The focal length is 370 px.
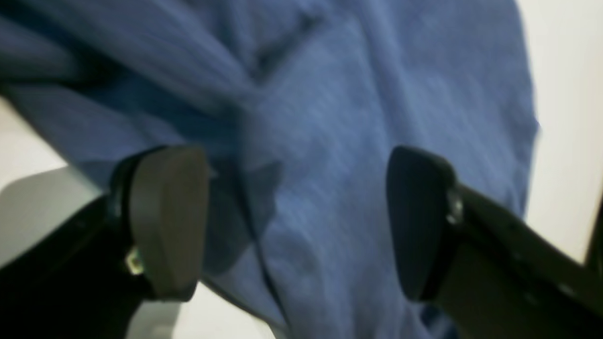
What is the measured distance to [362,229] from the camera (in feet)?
0.72

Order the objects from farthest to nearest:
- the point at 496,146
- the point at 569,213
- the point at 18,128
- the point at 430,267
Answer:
the point at 569,213 → the point at 496,146 → the point at 18,128 → the point at 430,267

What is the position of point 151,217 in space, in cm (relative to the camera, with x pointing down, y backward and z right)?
(1.0, -7.7, -3.1)

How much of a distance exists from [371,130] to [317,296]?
0.10 meters

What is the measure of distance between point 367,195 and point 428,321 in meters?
0.13

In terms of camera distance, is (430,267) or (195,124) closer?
(430,267)

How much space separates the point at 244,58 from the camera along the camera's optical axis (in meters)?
0.16

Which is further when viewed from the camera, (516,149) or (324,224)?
(516,149)

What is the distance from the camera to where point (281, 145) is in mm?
172

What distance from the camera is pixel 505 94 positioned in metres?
0.32

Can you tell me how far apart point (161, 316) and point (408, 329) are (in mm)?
179

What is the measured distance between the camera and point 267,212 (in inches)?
6.99

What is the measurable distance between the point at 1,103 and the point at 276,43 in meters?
0.11

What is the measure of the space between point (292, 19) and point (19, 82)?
0.11 metres

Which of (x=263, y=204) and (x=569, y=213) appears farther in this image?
(x=569, y=213)

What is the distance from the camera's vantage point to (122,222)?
7.6 centimetres

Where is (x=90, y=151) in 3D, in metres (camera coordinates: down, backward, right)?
(-0.007, -0.144, -0.080)

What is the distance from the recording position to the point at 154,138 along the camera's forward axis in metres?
0.16

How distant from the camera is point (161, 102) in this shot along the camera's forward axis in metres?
0.15

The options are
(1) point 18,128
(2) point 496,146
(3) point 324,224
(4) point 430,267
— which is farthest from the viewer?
(2) point 496,146

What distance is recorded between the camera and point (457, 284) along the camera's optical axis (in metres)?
0.08

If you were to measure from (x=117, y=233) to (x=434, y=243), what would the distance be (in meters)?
0.07

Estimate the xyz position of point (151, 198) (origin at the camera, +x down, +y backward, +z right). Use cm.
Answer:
(0.6, -7.8, -3.1)
